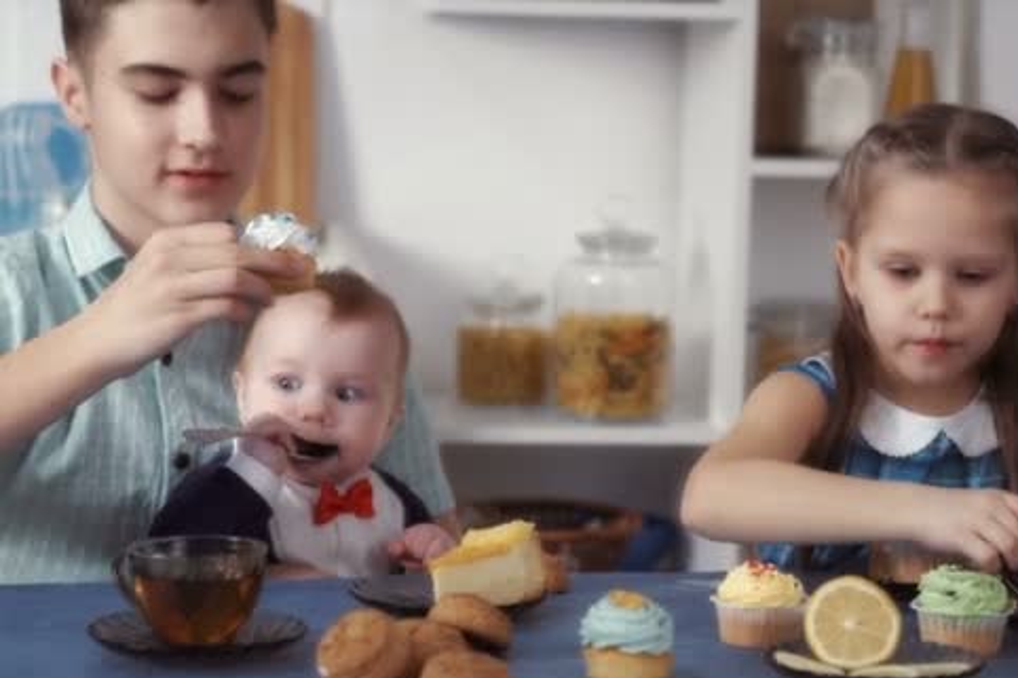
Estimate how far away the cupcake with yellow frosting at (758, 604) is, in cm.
193.1
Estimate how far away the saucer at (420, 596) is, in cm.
202.2
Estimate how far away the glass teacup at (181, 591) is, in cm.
186.8
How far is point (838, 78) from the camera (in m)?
3.656
